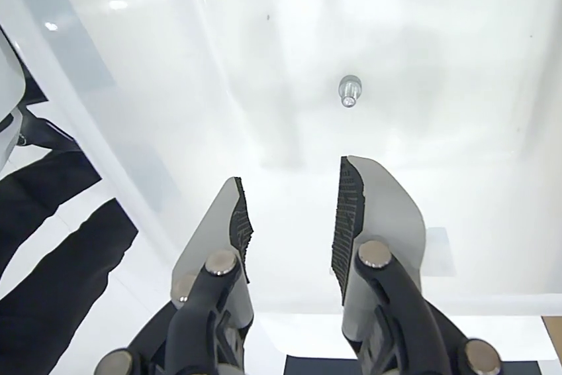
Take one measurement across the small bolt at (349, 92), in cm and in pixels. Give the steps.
Actual size ≈ 1.7 cm
Edge pixels: (349, 75), (349, 107)
Size in the image = 107 − 75 = 32 px
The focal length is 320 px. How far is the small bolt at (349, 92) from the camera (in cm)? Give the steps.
Depth = focal length × actual size / size in the image = 320 × 1.7 / 32 = 17.0 cm
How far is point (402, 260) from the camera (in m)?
0.090
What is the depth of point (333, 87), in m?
0.180
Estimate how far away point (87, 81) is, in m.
0.102
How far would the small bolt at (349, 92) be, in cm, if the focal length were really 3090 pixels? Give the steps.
Depth = focal length × actual size / size in the image = 3090 × 1.7 / 32 = 164.2 cm
